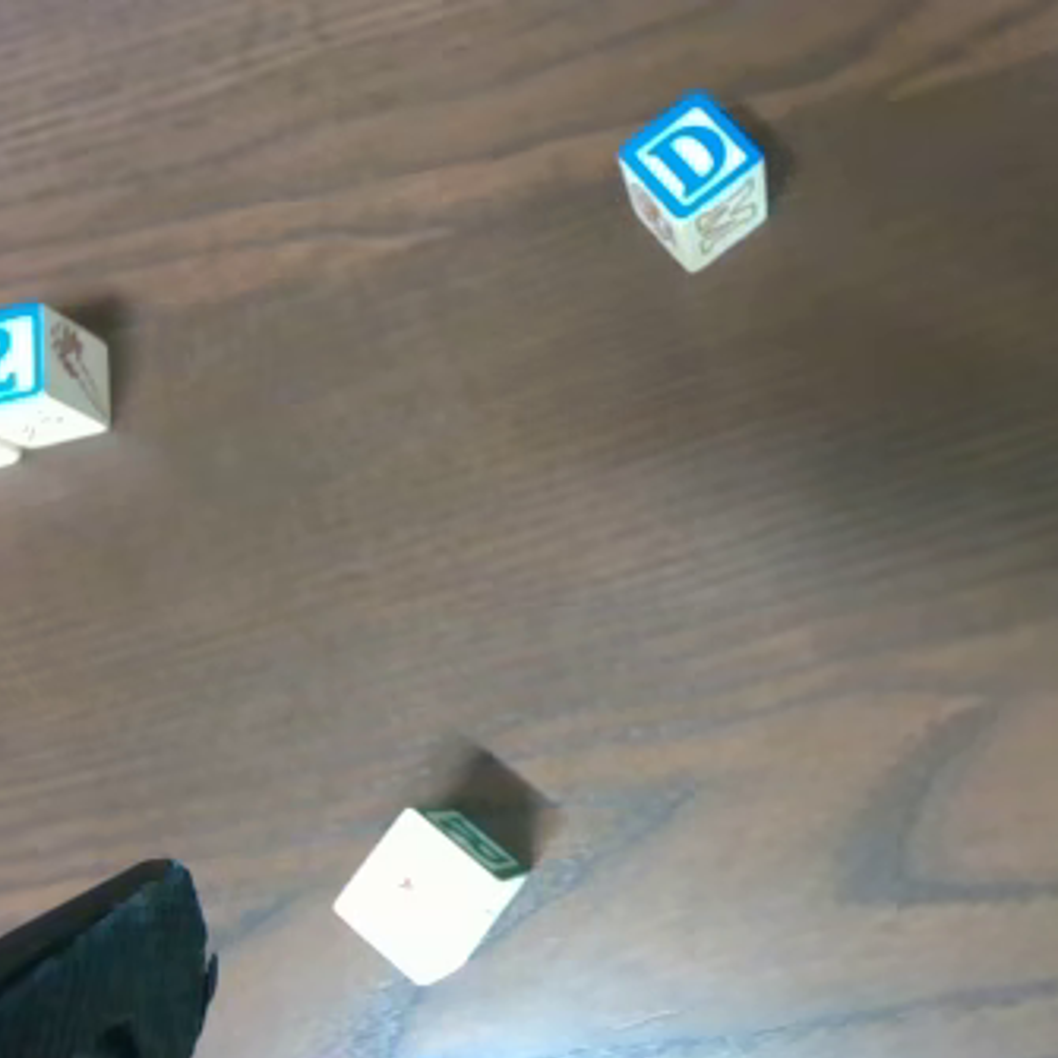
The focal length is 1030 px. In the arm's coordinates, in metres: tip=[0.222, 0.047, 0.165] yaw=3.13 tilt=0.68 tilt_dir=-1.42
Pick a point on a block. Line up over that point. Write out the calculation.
Block: pixel (690, 162)
Where the gripper would land: (773, 863)
Error right in the image ~ -0.019 m
Error up in the image ~ 0.183 m
Image right, in the arm's axes = (cos(yaw), sin(yaw)) = (cos(3.13), sin(3.13)) = (-1.000, 0.012)
Image up, in the arm's axes = (-sin(yaw), cos(yaw)) = (-0.012, -1.000)
Move = error right * image right + error up * image up = -0.019 * (-1.000, 0.012) + 0.183 * (-0.012, -1.000) = (0.017, -0.183) m
New position = tip + move = (0.222, 0.047) + (0.017, -0.183) = (0.239, -0.136) m
Distance to move = sqrt(0.017**2 + (-0.183)**2) = 0.184 m
Lined up before moving (within 0.02 m)? 0.184 >= 0.02, so no
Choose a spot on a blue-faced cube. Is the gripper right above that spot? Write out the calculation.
Blue-faced cube: pixel (33, 367)
Where the gripper would land: (773, 863)
Error right in the image ~ -0.204 m
Error up in the image ~ 0.132 m
Image right, in the arm's axes = (cos(yaw), sin(yaw)) = (cos(3.13), sin(3.13)) = (-1.000, 0.012)
Image up, in the arm's axes = (-sin(yaw), cos(yaw)) = (-0.012, -1.000)
Move = error right * image right + error up * image up = -0.204 * (-1.000, 0.012) + 0.132 * (-0.012, -1.000) = (0.202, -0.134) m
New position = tip + move = (0.222, 0.047) + (0.202, -0.134) = (0.424, -0.087) m
Distance to move = sqrt(0.202**2 + (-0.134)**2) = 0.242 m
Lined up (within 0.02 m)? 0.242 >= 0.02, so no
